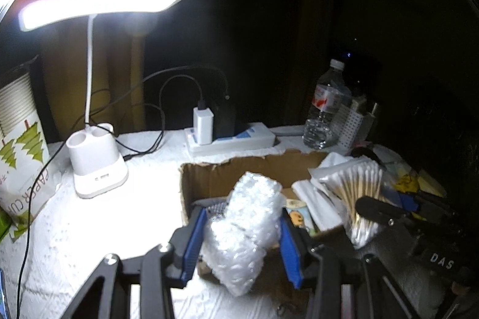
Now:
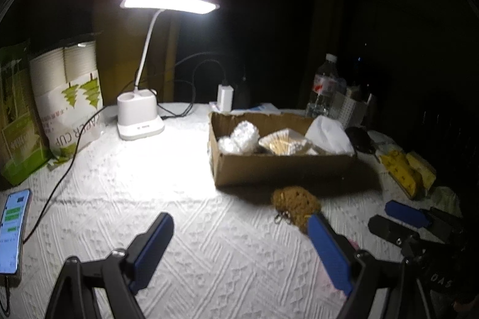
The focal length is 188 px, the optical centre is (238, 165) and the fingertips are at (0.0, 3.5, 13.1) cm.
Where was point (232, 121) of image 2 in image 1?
[214, 172]
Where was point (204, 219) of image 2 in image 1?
out of view
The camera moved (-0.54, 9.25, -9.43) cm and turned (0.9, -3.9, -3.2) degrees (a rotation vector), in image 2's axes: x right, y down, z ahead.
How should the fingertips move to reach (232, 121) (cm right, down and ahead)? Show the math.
Same point in image 1: (214, 172)
Lens distortion: small
With the camera's turn undone = (214, 172) rotated by (-0.9, 3.9, 3.2) degrees = (226, 174)
Disparity in y = 174 − 121 = 53 px
Pixels from centre = 174 − 165 = 9 px
Depth = (focal length × move down − pixels from centre × move ahead) ÷ disparity = (188 × 9.25 − 9 × (-9.43)) ÷ 53 = (1739 − (-84.87)) ÷ 53 = 1823.87 ÷ 53 = 34.4 cm
Right of the camera ≈ -1.1 cm
Down from the camera ≈ -8.2 cm
From the fingertips = (right, down, depth) − fingertips = (-1.1, -8.2, 34.4) − (0.0, 3.5, 13.1) = (-1.1, -11.7, 21.3) cm
Would closing now pinch that exact spot? no
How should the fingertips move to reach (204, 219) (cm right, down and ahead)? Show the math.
Same point in image 1: out of view, so can't triangulate
Depth by eye ≈ 23.0 cm
Right of the camera ≈ -4.4 cm
Down from the camera ≈ 6.9 cm
From the fingertips = (right, down, depth) − fingertips = (-4.4, 6.9, 23.0) − (0.0, 3.5, 13.1) = (-4.4, 3.4, 9.9) cm
Would closing now pinch that exact spot? no
